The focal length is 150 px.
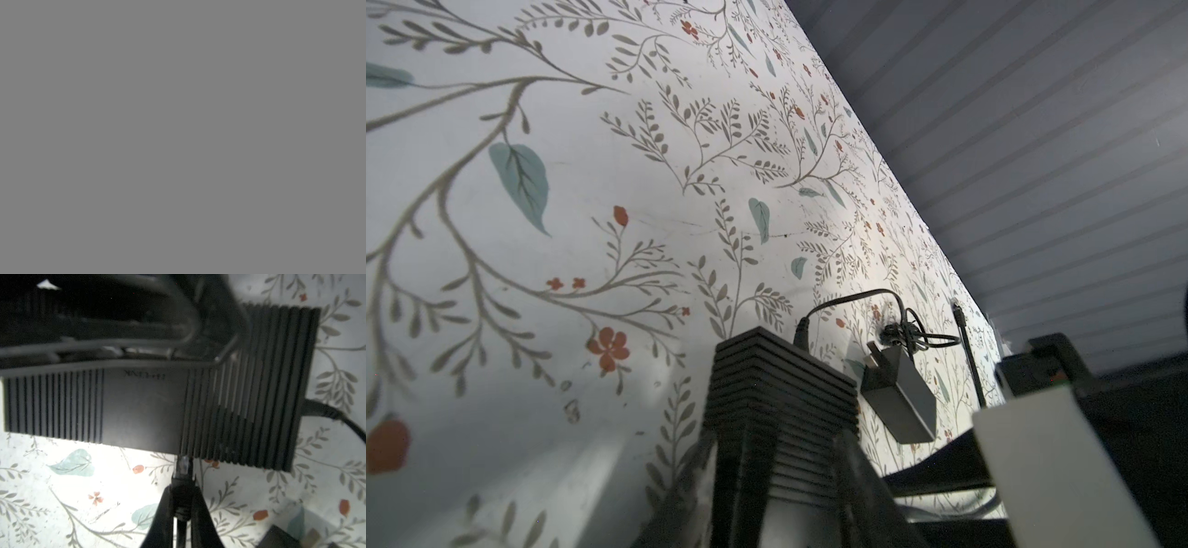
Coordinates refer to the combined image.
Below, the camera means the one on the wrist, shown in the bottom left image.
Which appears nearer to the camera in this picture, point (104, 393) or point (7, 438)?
point (104, 393)

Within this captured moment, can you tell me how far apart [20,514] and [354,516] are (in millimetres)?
229

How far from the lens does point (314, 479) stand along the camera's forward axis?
0.096 meters

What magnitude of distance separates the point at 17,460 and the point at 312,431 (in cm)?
19.8

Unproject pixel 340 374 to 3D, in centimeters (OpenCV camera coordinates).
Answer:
(8.9, -1.9, 8.7)

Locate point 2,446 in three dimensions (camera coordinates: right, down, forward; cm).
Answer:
(-12.9, 2.4, 11.0)

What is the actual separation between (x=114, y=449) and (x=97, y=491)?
0.106 feet

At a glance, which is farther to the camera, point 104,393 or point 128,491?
point 128,491

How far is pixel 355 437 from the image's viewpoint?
90mm

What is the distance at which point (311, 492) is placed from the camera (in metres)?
0.097

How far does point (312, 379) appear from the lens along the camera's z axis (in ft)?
0.290

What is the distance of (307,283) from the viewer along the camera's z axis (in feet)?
0.269

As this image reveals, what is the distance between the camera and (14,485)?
0.373 feet

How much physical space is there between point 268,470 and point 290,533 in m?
0.043

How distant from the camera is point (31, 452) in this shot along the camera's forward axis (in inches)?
4.30

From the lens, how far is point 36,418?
8.0 centimetres
